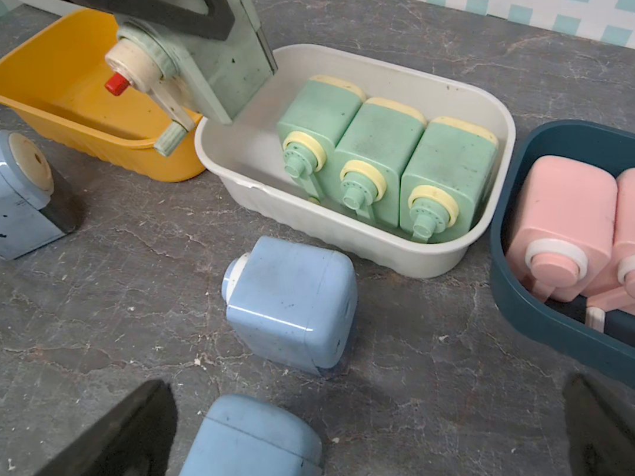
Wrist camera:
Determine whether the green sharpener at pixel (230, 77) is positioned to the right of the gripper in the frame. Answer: no
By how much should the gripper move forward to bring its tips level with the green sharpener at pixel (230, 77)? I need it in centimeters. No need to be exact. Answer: 19 centimeters
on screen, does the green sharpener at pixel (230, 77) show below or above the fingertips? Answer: above
